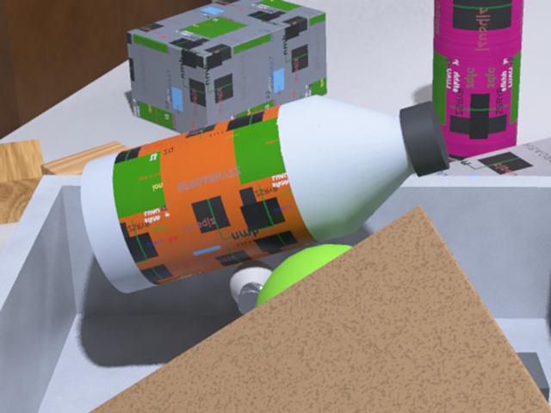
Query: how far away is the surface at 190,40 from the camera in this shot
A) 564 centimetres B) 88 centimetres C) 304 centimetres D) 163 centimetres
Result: B
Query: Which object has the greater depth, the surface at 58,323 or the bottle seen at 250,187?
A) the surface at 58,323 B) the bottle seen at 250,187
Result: A
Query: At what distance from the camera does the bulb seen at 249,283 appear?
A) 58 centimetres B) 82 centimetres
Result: A
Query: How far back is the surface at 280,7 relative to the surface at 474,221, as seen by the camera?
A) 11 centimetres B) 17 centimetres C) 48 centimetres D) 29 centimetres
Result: D
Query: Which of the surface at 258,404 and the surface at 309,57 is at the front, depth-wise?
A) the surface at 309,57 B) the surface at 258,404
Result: B
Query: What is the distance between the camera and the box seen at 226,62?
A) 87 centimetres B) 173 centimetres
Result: A
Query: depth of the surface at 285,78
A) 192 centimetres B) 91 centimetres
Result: B
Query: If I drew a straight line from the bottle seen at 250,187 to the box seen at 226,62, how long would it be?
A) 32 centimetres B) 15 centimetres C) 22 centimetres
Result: A
